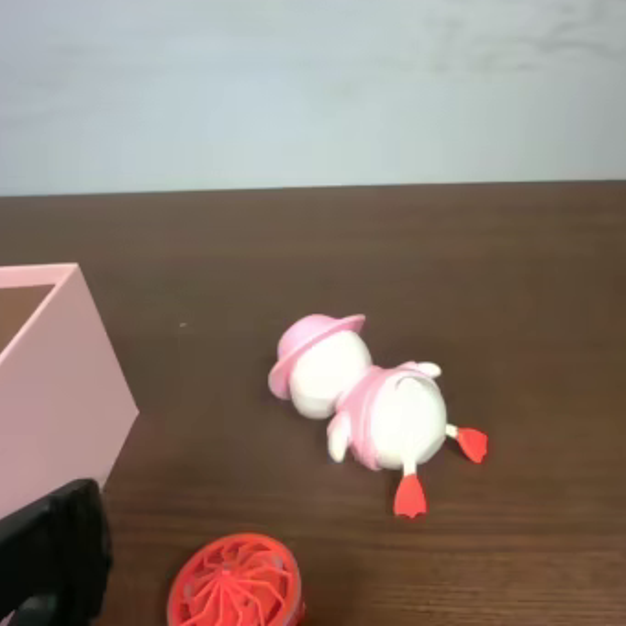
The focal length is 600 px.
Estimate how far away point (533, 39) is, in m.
0.537
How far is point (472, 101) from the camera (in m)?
0.571
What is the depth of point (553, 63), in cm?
54.7
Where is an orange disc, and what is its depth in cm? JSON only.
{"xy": [239, 581], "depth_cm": 23.3}
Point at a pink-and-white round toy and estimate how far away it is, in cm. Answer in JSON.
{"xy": [386, 404], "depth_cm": 29.0}
